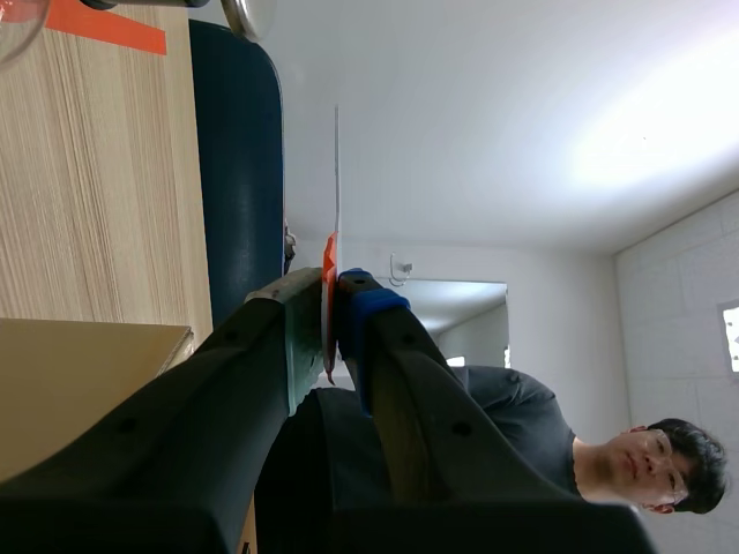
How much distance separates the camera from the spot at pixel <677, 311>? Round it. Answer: 2.33 m, roughly.
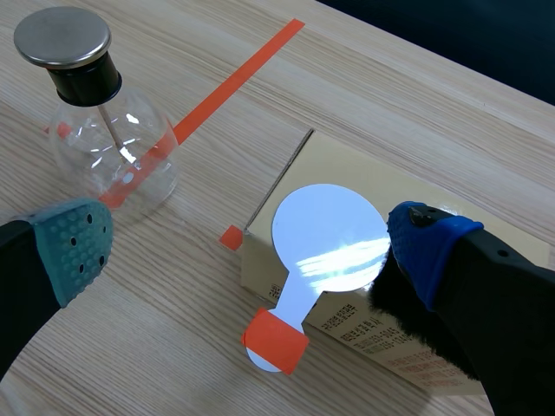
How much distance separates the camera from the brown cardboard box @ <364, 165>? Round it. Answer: 0.23 m, roughly.
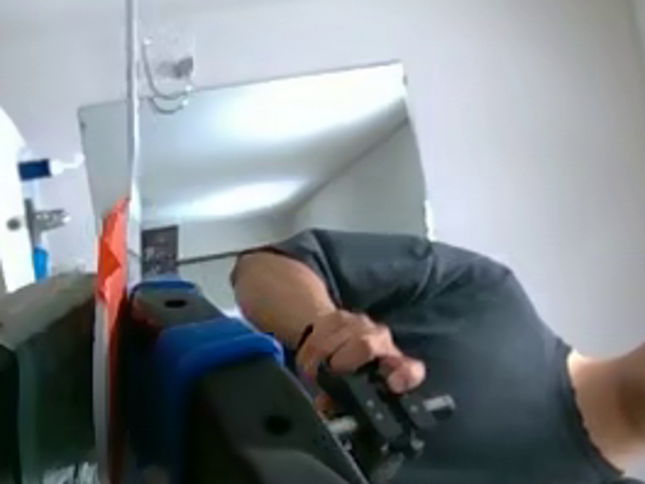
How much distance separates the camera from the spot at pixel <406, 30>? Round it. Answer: 2.85 m, roughly.
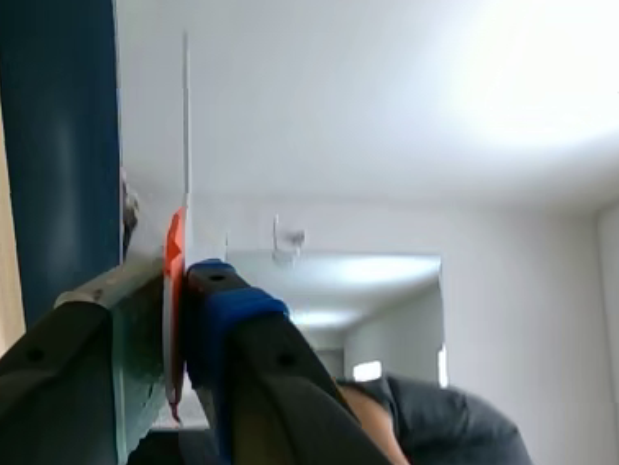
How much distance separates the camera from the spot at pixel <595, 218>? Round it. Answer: 2.98 m, roughly.
